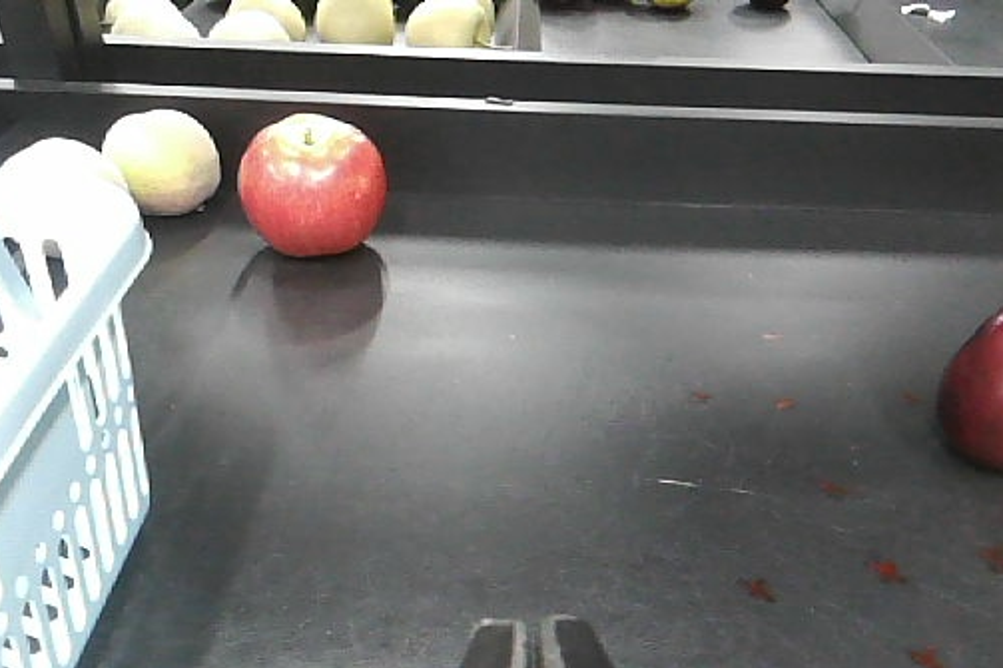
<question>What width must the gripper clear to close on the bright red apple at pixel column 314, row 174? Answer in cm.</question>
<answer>9.9 cm</answer>
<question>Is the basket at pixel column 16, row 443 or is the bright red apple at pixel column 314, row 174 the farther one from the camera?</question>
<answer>The bright red apple is further.</answer>
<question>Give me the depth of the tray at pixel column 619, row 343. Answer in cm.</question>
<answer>62.7 cm from the camera.</answer>
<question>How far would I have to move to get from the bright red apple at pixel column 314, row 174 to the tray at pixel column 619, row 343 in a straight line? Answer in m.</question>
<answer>They're about 0.232 m apart.</answer>
